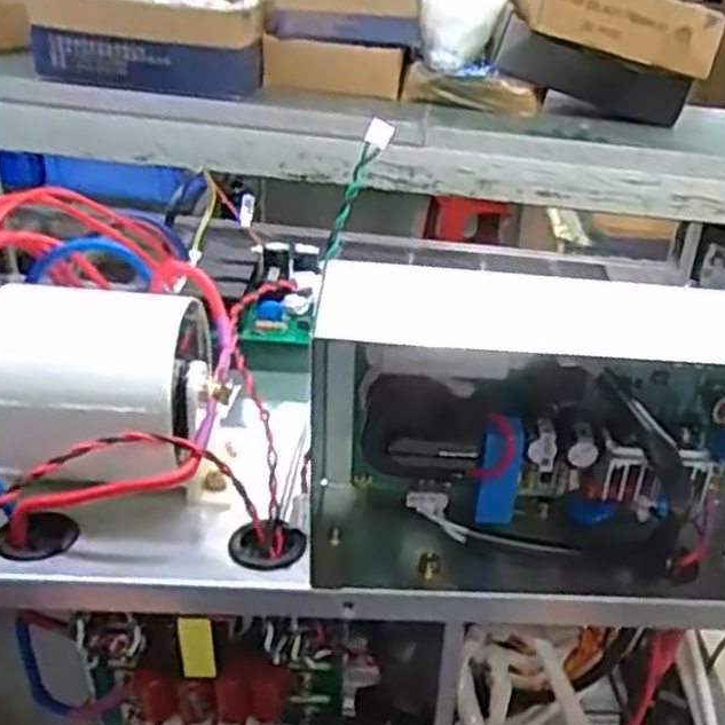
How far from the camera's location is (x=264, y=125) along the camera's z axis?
0.793m

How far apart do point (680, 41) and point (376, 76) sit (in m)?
0.292

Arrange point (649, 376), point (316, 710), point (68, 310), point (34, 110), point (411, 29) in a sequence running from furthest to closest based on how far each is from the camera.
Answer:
1. point (411, 29)
2. point (34, 110)
3. point (316, 710)
4. point (68, 310)
5. point (649, 376)

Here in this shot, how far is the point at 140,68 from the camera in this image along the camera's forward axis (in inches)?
31.20

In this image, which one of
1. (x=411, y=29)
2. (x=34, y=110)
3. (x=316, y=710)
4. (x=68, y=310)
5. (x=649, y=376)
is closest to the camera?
(x=649, y=376)

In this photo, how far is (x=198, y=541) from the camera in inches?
14.46

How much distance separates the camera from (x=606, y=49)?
80.1cm

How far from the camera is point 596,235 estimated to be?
1.862 metres

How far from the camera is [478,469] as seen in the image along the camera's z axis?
12.34 inches

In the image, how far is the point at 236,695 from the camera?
372 mm

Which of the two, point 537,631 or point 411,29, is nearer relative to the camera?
point 537,631

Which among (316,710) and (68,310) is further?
(316,710)

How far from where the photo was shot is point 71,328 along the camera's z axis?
0.365 meters

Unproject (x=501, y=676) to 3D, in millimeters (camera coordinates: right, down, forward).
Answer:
(65, 148, 380)

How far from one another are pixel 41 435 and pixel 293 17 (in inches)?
23.66

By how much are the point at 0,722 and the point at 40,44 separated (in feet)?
1.838

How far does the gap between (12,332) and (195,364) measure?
6.7 centimetres

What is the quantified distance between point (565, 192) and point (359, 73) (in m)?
0.246

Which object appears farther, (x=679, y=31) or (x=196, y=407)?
(x=679, y=31)

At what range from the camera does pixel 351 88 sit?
887 millimetres

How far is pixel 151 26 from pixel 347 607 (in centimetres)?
62.2

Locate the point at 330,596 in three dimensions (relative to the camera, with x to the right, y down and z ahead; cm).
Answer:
(-1.2, 9.0, 32.2)

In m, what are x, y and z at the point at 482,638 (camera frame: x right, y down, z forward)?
(0.056, 0.128, 0.377)
